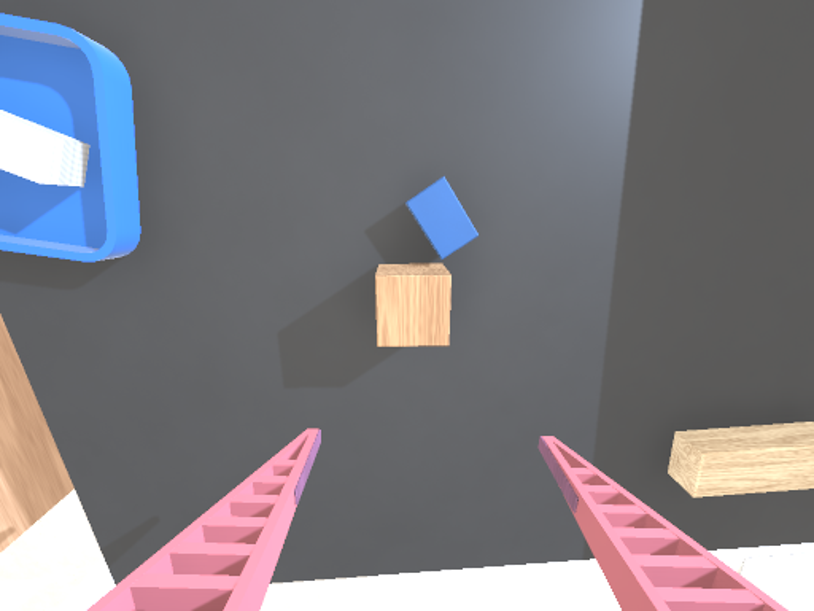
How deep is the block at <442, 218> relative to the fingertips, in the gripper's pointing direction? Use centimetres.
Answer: 12.4 centimetres.
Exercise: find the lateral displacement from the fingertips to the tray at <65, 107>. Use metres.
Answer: 0.216 metres to the left.
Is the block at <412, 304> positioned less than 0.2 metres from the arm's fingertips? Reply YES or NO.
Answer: YES.
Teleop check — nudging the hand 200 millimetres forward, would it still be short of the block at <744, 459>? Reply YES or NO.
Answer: NO.
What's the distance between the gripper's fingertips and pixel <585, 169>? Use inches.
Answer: 8.2 inches.
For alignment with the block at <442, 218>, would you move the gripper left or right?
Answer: Right.
